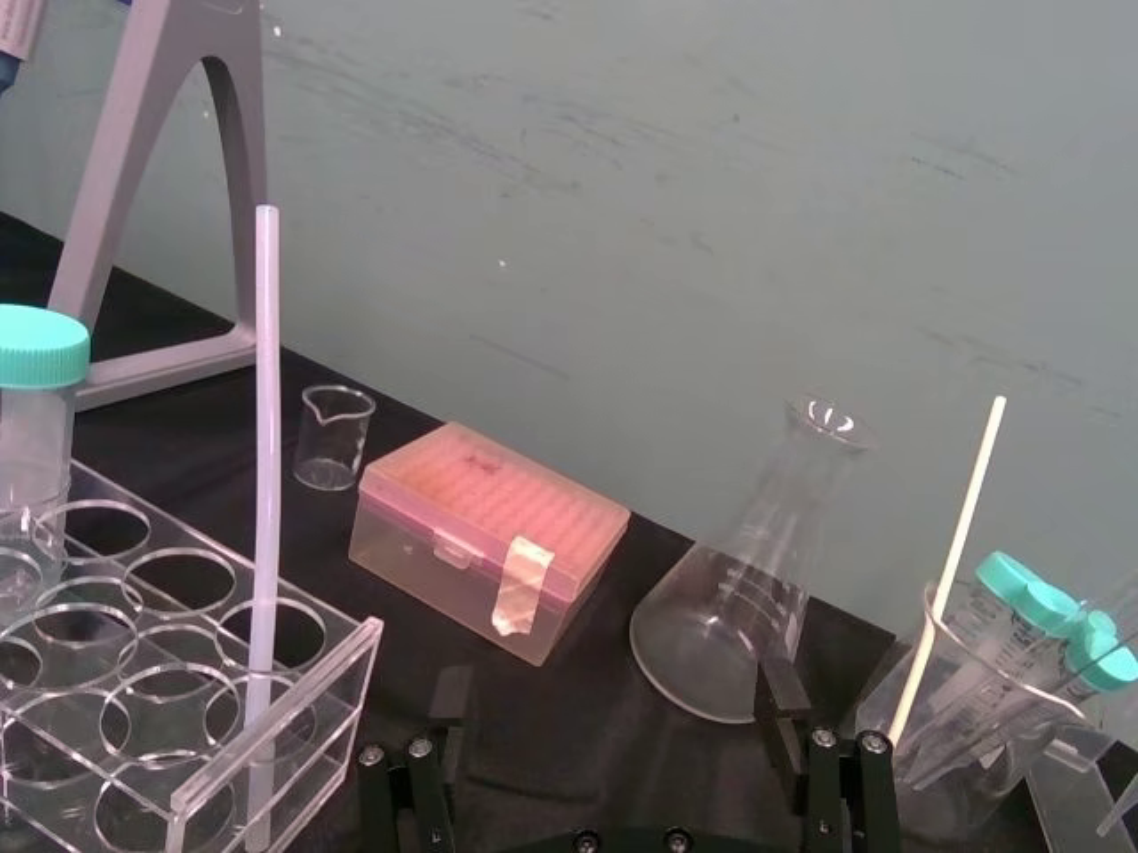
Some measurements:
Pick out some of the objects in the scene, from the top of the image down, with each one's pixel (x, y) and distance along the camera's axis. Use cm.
- gray pipette stand: [164, 39], 33.4 cm
- small glass beaker: [335, 422], 37.6 cm
- white stirring stick: [265, 478], 21.4 cm
- pink pipette tip box: [493, 539], 31.9 cm
- white stirring stick: [952, 562], 32.2 cm
- glass Erlenmeyer flask: [699, 635], 32.3 cm
- small glass beaker: [973, 731], 28.9 cm
- gray pipette stand: [1071, 795], 34.3 cm

